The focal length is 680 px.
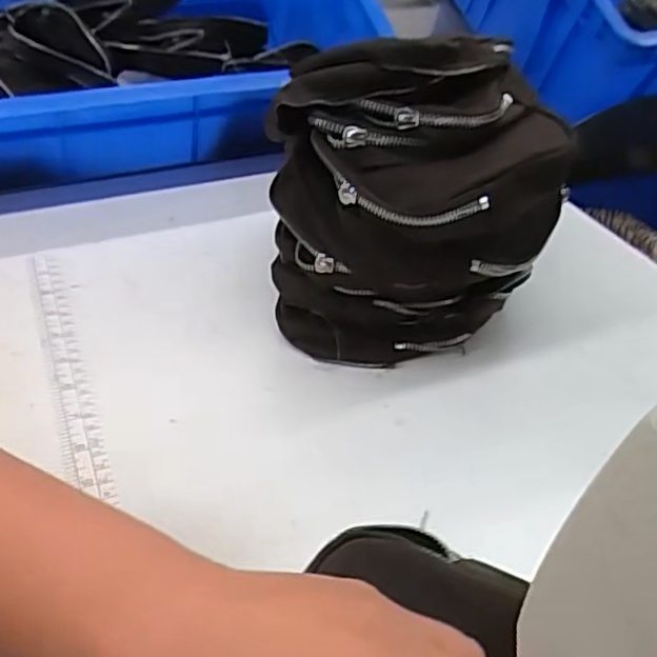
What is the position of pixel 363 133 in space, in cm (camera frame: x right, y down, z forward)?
(2.0, -11.0, 38.3)

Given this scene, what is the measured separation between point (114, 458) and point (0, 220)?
28.0cm

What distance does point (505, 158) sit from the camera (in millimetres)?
389

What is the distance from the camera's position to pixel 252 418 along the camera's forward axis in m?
0.387

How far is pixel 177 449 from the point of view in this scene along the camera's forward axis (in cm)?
37.1

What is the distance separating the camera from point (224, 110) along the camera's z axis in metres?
0.597

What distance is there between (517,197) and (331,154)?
110 mm

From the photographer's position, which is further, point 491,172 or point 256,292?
point 256,292

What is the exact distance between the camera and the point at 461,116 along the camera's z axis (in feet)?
1.282

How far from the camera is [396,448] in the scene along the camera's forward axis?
0.376 metres

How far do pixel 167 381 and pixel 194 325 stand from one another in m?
0.057

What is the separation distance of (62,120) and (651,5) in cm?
81.7

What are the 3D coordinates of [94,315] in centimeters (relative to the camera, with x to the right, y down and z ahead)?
(-15.8, -0.9, 45.7)

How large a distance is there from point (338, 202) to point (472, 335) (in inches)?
5.01

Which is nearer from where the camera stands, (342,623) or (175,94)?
(342,623)

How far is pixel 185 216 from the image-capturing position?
0.559 meters

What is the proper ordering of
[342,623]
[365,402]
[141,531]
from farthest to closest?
[365,402] → [141,531] → [342,623]

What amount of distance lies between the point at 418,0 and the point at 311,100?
76.4cm

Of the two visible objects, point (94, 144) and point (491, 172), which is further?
point (94, 144)

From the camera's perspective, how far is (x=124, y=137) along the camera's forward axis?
1.915 ft

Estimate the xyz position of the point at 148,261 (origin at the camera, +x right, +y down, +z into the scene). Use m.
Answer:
(-0.136, -0.051, 0.513)

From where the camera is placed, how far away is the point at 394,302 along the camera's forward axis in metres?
0.431

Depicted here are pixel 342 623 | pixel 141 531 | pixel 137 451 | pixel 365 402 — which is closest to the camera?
pixel 342 623
